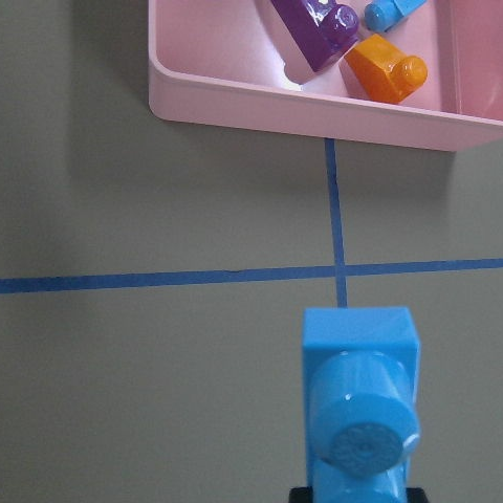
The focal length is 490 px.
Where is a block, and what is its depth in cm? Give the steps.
Position in the image: (389, 73)
Edge pixels: (369, 37), (407, 95)
Size in pixels = √((407 − 369)² + (95 − 37)²) = 69 px
Real size ≈ 6.5 cm
Depth = focal length × real size ÷ size in pixels = 490 × 6.5 ÷ 69 = 46.2 cm
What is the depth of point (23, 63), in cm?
34.3
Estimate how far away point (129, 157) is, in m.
0.368
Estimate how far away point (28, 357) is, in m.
0.330
